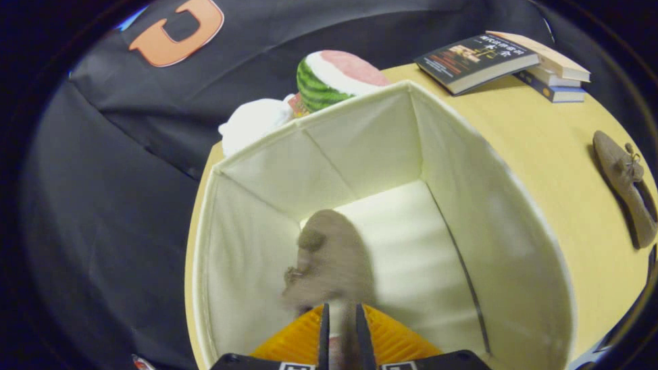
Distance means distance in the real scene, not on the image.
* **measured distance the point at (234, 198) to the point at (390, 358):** 18.9 cm
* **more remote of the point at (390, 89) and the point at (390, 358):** the point at (390, 89)
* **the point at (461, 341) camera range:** 12.1 cm
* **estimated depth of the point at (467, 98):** 32.9 cm
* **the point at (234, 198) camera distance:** 19.3 cm
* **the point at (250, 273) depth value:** 15.9 cm
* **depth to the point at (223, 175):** 19.3 cm
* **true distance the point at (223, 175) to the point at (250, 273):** 10.7 cm
